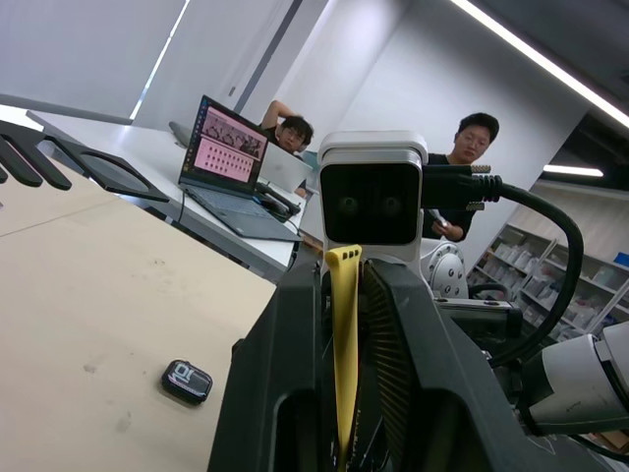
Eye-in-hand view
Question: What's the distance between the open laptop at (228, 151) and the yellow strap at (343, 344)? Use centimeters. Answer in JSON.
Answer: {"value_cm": 105.8}

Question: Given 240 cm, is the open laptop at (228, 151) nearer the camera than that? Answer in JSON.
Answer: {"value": true}

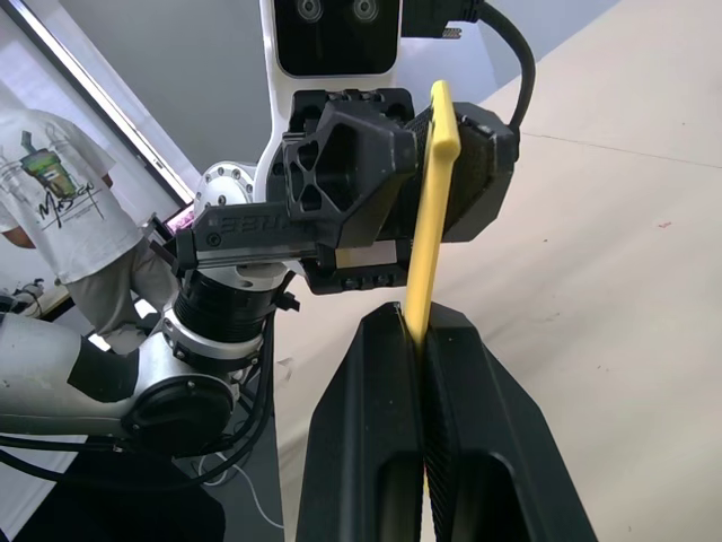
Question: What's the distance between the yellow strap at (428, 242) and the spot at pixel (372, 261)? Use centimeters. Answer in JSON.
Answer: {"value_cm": 7.5}

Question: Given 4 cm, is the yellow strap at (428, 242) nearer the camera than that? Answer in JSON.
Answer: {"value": false}

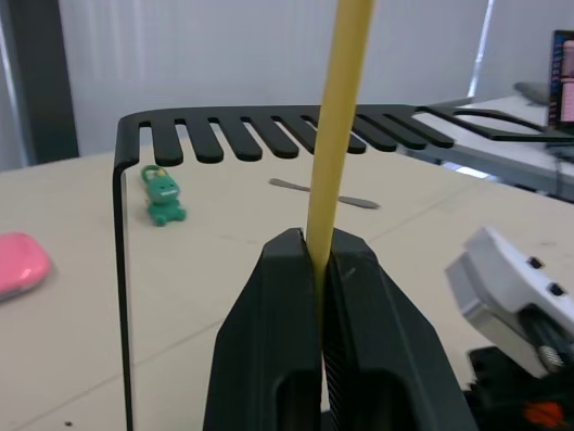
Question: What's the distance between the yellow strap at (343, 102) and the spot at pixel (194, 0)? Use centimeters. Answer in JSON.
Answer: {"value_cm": 81.7}

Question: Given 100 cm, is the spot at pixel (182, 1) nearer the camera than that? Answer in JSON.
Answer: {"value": true}

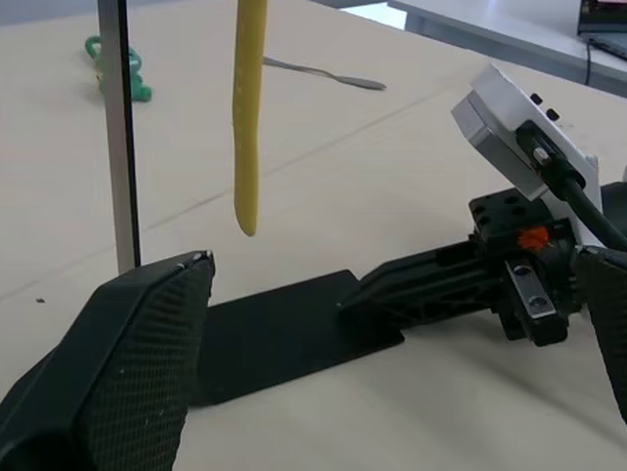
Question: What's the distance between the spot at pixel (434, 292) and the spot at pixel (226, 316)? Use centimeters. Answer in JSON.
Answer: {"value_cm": 9.5}

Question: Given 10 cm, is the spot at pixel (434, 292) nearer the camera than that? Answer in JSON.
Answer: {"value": false}

